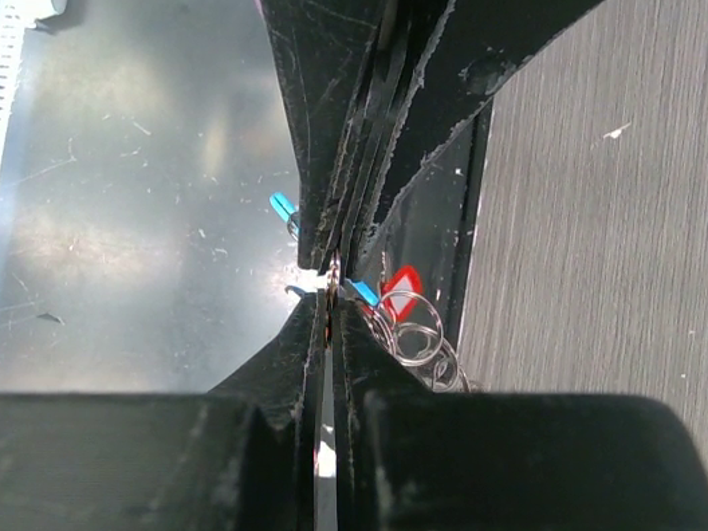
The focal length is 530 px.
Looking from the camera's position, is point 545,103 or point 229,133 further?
point 229,133

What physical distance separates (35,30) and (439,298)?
486 mm

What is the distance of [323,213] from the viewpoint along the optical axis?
12.0 cm

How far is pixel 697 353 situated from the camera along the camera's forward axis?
0.410 m

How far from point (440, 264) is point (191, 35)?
1.047ft

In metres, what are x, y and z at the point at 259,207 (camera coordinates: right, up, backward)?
(-0.085, 0.053, -0.469)

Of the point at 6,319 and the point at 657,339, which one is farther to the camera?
the point at 6,319

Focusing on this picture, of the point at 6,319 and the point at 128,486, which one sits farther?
the point at 6,319

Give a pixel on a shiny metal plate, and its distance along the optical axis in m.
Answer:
(110,193), 0.494 m

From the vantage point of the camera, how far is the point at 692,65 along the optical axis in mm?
417

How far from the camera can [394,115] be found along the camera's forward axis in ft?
0.312

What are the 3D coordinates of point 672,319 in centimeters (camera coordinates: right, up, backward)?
(24.7, -4.2, -41.4)

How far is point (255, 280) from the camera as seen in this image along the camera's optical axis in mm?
467

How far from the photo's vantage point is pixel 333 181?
0.111 meters

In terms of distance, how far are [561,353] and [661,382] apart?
0.076 meters

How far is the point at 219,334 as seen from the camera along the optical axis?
1.546 feet

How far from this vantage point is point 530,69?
17.18 inches

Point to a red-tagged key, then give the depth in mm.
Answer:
(402, 294), 444 mm

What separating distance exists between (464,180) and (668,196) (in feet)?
0.520
